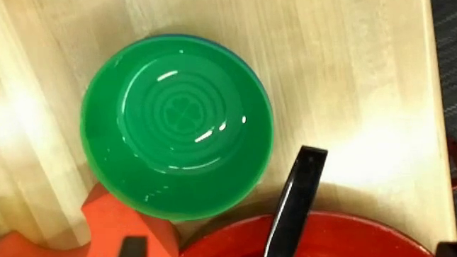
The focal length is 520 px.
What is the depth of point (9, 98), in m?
0.37
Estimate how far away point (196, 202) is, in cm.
36.1
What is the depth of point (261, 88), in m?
0.30
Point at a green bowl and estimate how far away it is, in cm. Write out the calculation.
Location: (176, 124)
Opposite edges: (81, 127), (272, 127)
Apparent span = 272 - 81 = 191 px
Real span ≈ 11.9 cm
Distance from the camera = focal length × real span / apparent span = 520 × 11.9 / 191 = 32.4 cm
